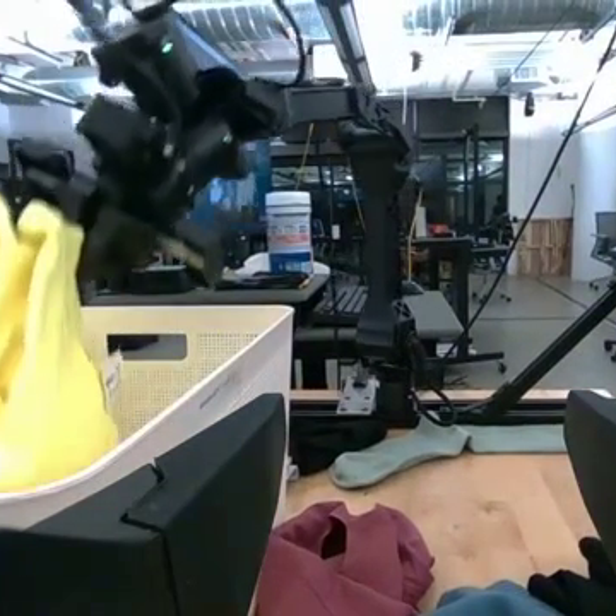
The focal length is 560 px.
**Let me know the depth of the black cloth at pixel (556, 589). I need it in cm. Round it. Use a full sentence.**
From where the picture was taken, the black cloth at pixel (556, 589) is about 39 centimetres away.

**Let me know the depth of the maroon cloth at pixel (348, 565). I need it in cm. Round it. Use a full sentence.**
From where the picture was taken, the maroon cloth at pixel (348, 565) is about 41 centimetres away.

**With depth held fixed, what translation aligns the gripper with the maroon cloth at pixel (348, 565) (cm)? Round it. Use a full sentence.**
Before approaching the maroon cloth at pixel (348, 565), the arm must first move 3 centimetres to the left and 26 centimetres down.

**how much to nudge the hand left or right for the black cloth at pixel (556, 589)
I need it in cm. Round it. Use a full sentence.**
Measured sideways from the fingers, the position of the black cloth at pixel (556, 589) is 12 centimetres to the right.

**how about the black cloth at pixel (556, 589), up or down from the tool axis in the gripper cam? Use a full sentence.**
To aim directly at the black cloth at pixel (556, 589), the end effector must shift, in its own camera frame, down.

